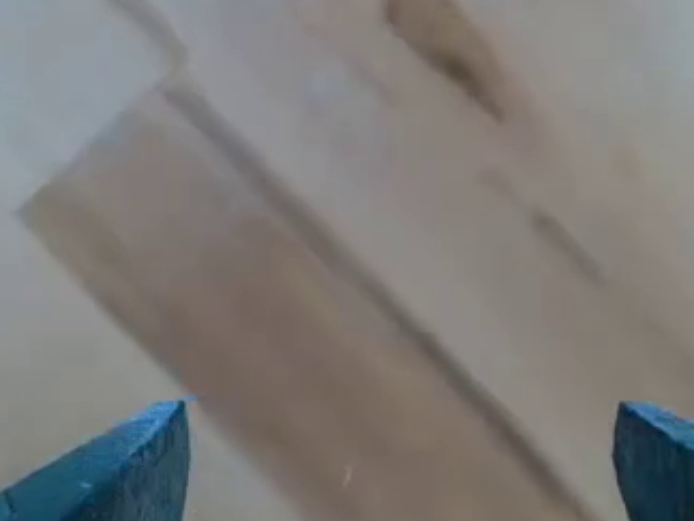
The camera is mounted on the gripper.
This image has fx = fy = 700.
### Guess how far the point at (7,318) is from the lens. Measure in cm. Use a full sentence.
Relative to the camera, the point at (7,318) sits at a depth of 12.9 cm.

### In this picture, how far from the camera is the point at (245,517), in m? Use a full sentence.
The distance from the camera to the point at (245,517) is 0.135 m.

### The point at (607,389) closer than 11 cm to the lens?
No

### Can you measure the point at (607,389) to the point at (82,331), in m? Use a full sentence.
The point at (82,331) lies at a distance from the point at (607,389) of about 0.105 m.

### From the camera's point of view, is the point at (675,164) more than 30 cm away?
No

